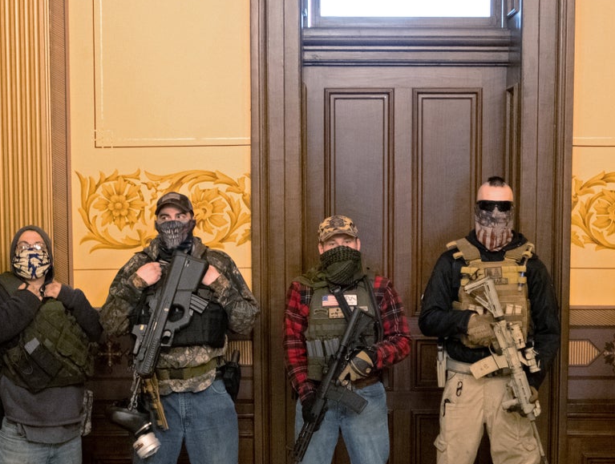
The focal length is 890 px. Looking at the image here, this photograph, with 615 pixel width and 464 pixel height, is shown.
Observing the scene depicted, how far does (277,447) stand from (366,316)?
2.98ft

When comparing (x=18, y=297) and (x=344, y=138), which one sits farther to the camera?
(x=344, y=138)

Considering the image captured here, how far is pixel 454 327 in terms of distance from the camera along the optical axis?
3524 mm

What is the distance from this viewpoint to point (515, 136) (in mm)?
4115

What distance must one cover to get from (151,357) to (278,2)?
166 centimetres

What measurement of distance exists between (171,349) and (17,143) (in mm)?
1224

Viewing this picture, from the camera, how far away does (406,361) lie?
14.1 ft

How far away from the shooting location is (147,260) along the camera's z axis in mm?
3604

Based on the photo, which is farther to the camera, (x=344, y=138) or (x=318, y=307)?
(x=344, y=138)

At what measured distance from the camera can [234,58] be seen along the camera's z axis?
4.02 meters

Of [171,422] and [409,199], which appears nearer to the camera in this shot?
[171,422]

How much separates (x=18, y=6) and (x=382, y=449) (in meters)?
2.48

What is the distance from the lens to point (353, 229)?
143 inches

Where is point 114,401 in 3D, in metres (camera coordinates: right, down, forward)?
(-0.88, 0.77, 4.03)

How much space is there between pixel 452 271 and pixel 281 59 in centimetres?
121

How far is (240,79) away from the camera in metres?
4.03

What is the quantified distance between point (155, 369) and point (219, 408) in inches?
12.0

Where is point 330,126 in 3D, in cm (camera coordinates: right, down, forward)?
(11, -51, 430)

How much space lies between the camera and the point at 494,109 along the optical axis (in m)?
4.31

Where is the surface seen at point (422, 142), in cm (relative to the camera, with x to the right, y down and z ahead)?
(56, -43, 432)

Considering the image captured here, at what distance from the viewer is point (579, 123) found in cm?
402
